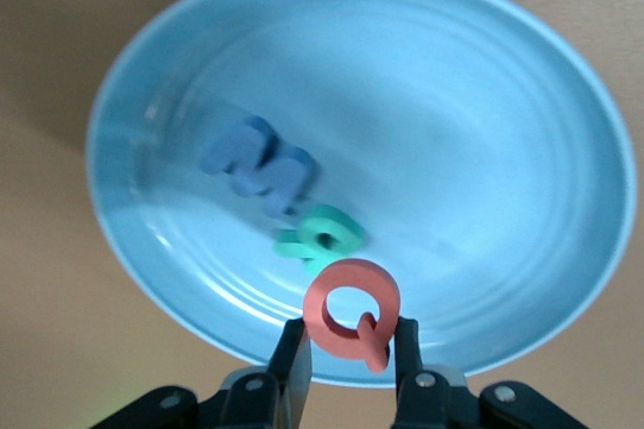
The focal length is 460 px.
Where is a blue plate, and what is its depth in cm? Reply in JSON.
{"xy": [498, 161], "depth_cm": 17.3}
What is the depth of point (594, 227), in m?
0.174
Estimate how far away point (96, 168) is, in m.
0.158
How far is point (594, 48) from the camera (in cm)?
15.1
